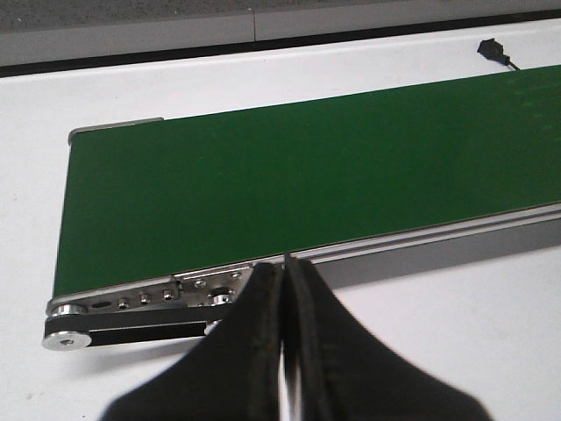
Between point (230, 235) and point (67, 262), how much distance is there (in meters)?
0.109

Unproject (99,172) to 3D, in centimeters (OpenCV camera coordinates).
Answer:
(-14.2, -1.5, 33.7)

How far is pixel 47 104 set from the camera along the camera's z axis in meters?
0.489

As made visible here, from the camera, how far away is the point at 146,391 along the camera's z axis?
6.0 cm

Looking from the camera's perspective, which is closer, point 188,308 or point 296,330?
point 296,330

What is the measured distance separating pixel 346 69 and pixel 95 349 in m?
0.402

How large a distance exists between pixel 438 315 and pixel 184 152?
0.240 m

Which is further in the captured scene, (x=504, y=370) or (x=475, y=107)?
(x=475, y=107)

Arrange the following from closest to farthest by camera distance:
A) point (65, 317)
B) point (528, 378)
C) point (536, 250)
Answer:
point (65, 317)
point (528, 378)
point (536, 250)

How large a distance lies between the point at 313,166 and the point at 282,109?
0.070 metres

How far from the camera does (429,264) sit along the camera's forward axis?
14.42 inches

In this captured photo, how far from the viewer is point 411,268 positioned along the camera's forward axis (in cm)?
36.4

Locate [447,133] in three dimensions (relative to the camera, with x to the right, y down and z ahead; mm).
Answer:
(140, -48, 364)

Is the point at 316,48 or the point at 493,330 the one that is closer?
the point at 493,330

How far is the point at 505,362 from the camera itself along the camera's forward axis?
317 mm

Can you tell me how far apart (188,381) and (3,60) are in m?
0.575

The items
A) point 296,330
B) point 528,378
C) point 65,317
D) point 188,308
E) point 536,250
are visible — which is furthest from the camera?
point 536,250

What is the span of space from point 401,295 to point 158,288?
19.1 centimetres

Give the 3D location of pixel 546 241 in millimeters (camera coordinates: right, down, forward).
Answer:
(232, 44, 379)

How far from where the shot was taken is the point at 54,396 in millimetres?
302

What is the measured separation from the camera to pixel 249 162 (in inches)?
13.53

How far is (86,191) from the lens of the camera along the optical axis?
1.070 ft

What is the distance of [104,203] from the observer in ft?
1.048
